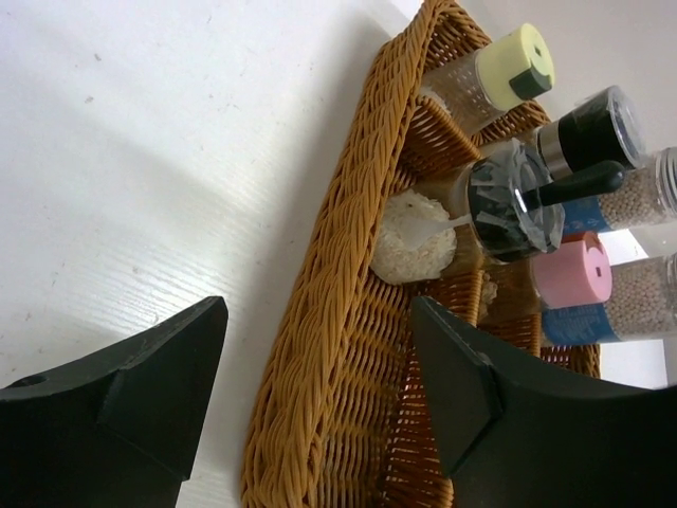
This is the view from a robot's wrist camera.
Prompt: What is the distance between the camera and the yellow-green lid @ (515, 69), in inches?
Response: 10.4 inches

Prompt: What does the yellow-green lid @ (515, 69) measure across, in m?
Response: 0.053 meters

